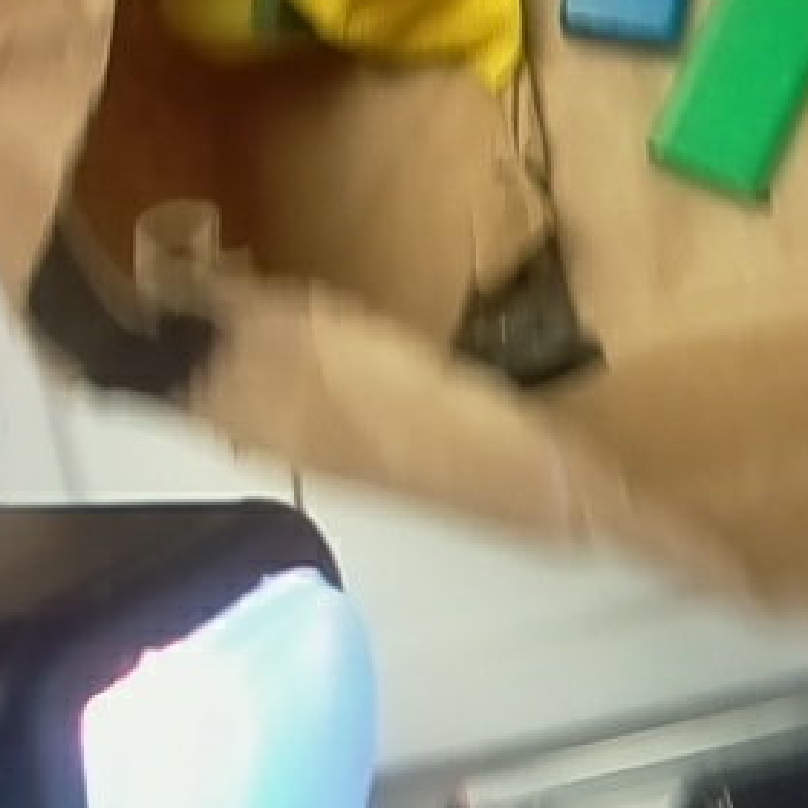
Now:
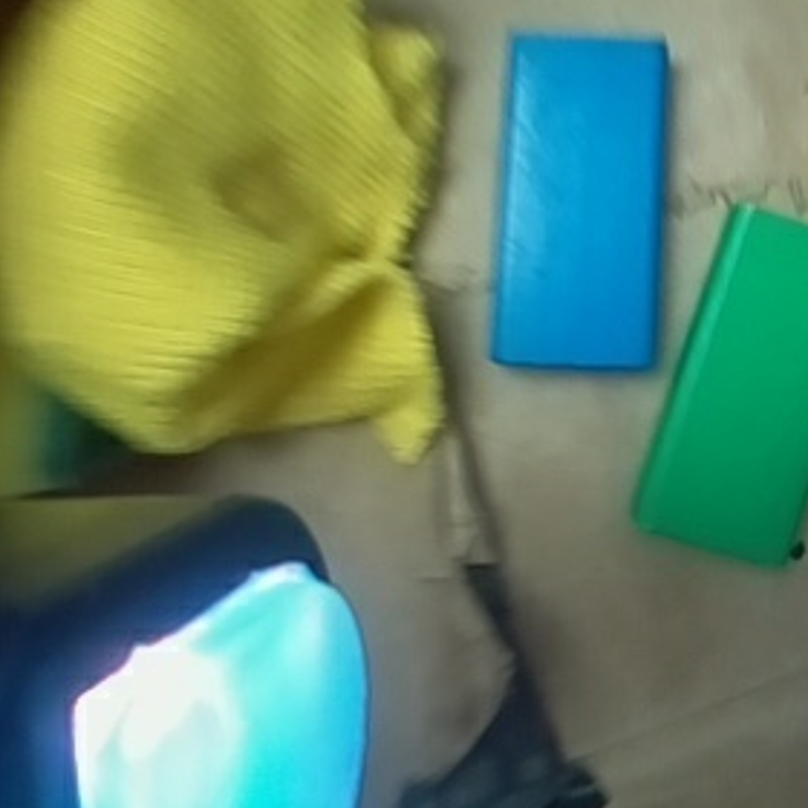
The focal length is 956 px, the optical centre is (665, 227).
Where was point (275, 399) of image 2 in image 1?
[406, 26]
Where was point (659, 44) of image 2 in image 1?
out of view
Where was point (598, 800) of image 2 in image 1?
[599, 352]
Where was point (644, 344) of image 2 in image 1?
[671, 15]
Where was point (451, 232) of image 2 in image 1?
out of view
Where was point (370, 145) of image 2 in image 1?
out of view
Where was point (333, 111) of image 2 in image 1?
out of view
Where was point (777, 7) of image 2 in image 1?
out of view
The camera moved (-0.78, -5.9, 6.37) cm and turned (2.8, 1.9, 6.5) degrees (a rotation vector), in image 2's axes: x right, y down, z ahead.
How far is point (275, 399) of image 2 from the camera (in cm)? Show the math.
Match in image 1: (406, 26)
Lens distortion: small
With the camera's turn undone = (406, 26) rotated by (-2.8, -1.9, -6.5) degrees = (355, 105)
Shift in y = 105 − 399 = -294 px
Pixels from centre = 105 − 227 = -122 px
Depth = (focal length × move down − pixels from centre × move ahead) ÷ shift = (956 × (-5.9) − (-122) × 6.37) ÷ (-294) = (-5640.4 − (-777.14)) ÷ (-294) = -4863.26 ÷ (-294) = 16.5 cm
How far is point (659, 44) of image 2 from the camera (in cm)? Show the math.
Match in image 1: out of view, so can't triangulate
Depth by eye ≈ 17.0 cm
